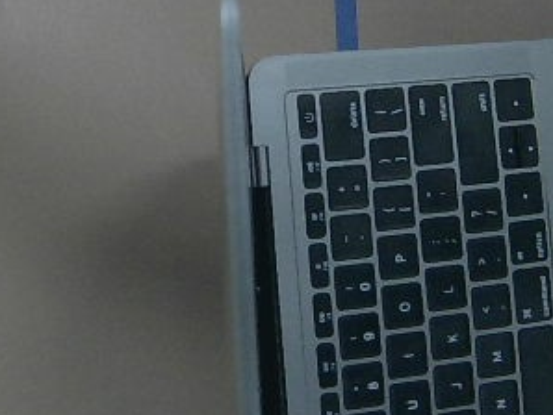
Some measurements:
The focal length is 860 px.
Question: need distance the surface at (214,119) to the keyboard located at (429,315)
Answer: Roughly 132 millimetres

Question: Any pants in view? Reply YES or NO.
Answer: NO

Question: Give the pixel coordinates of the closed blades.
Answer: No closed blades in view, so I can't say.

